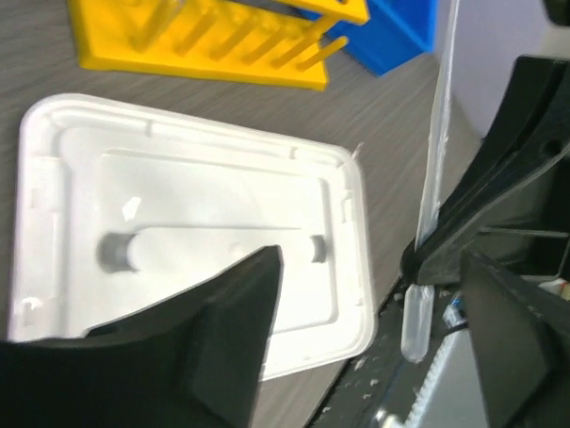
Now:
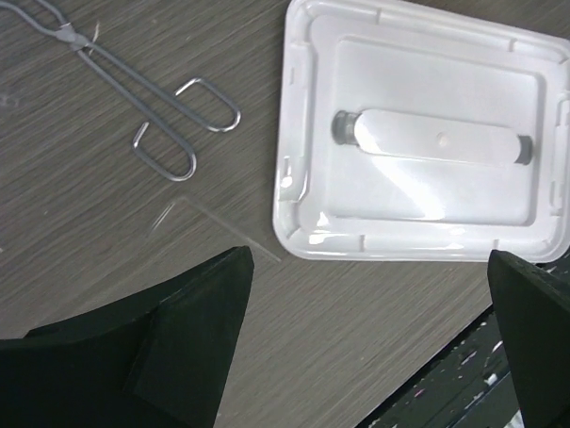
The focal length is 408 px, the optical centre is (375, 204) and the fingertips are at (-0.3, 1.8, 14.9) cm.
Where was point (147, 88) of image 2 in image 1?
out of view
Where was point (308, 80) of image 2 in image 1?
[60, 201]
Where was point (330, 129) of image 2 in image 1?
[94, 257]
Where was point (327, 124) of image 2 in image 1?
[89, 251]
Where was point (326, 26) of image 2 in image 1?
[82, 139]
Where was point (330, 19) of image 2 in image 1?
[86, 131]
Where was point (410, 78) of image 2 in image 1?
[192, 190]
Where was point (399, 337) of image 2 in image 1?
out of view
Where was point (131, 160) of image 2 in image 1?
out of view
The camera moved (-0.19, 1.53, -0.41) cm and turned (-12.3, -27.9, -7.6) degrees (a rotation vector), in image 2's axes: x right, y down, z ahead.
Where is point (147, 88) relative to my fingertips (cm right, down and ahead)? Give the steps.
Same point in image 1: out of view, so can't triangulate
Depth by eye ≈ 29.8 cm
Right of the camera ≈ -16.9 cm
Down from the camera ≈ -8.6 cm
From the fingertips = (right, down, depth) - fingertips = (-16.9, -8.6, 29.8) - (-0.3, 1.8, 14.9) = (-16.6, -10.4, 14.9) cm
Between the fingers? no
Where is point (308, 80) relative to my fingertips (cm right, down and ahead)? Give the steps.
Same point in image 1: (60, 201)
Lens distortion: small
Corrected for the turn = (60, 201) rotated by (12.3, 27.9, 7.6) degrees = (308, 97)
Parallax in y = 97 - 80 = 17 px
Pixels from centre = 97 - 204 = -107 px
Depth = (focal length × move down - pixels from centre × move ahead) / parallax = (408 × 1.53 - (-107) × (-0.41)) / 17 = (624.24 - 43.87) / 17 = 580.37 / 17 = 34.1 cm
Right of the camera = (x - centre x) × depth / focal length = (308 - 375) × 34.1 / 408 = -5.6 cm
Down from the camera = (y - centre y) × depth / focal length = (80 - 204) × 34.1 / 408 = -10.4 cm
From the fingertips = (right, down, depth) - fingertips = (-5.6, -10.4, 34.1) - (-0.3, 1.8, 14.9) = (-5.3, -12.2, 19.2) cm
Between the fingers? no
